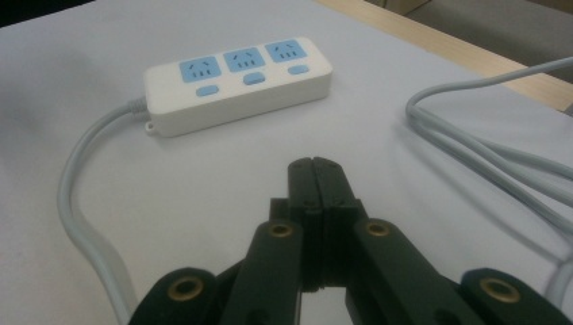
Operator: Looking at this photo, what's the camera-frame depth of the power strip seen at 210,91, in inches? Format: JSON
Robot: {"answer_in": 10}
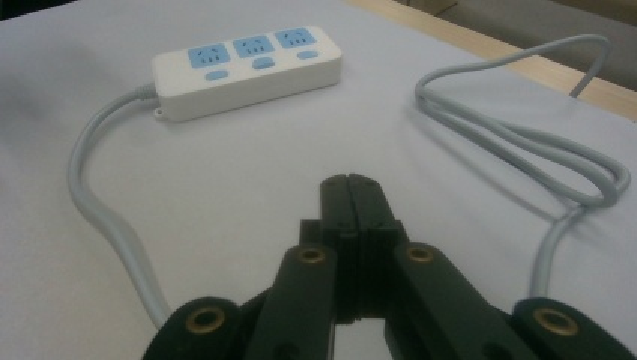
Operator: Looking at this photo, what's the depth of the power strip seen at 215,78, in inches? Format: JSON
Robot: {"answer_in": 11}
